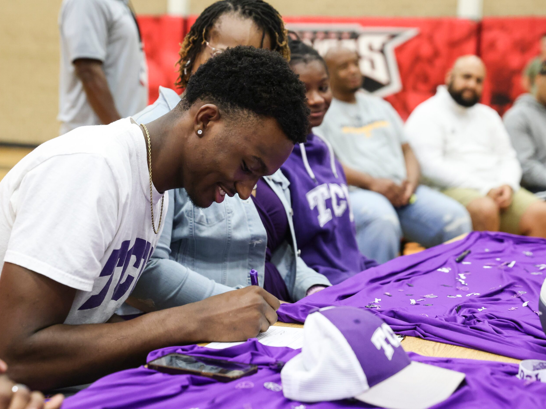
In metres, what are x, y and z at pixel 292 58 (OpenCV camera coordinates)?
(0.08, -0.62, 2.31)

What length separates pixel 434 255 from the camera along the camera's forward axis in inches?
78.8

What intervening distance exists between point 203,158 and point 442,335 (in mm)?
653

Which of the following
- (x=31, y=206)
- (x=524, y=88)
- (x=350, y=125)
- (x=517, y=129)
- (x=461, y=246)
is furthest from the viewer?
(x=524, y=88)

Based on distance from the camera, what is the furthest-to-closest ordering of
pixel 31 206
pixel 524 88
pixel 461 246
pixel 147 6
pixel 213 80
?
pixel 147 6
pixel 524 88
pixel 461 246
pixel 213 80
pixel 31 206

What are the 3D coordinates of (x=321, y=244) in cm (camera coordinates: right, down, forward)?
(18, 15, 205)

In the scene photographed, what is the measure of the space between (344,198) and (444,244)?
441 mm

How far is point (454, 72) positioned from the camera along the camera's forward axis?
4056mm

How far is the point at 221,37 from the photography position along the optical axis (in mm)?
1680

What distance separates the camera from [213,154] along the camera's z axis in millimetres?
1134

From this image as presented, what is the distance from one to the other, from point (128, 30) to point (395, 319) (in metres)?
2.13

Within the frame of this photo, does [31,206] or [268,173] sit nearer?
[31,206]

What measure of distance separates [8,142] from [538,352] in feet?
29.5

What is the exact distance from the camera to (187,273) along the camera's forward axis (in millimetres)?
1426

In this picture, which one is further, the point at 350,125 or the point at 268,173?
the point at 350,125

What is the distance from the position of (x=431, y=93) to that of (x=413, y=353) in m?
5.45

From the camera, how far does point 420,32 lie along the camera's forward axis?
20.1 ft

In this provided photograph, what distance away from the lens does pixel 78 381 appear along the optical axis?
1024 mm

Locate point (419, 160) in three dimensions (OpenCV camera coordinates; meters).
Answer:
(1.03, -0.31, 3.80)

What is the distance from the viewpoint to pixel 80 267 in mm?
955

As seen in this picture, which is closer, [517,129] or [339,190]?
[339,190]

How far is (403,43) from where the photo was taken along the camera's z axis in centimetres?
618

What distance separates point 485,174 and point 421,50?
2737 millimetres
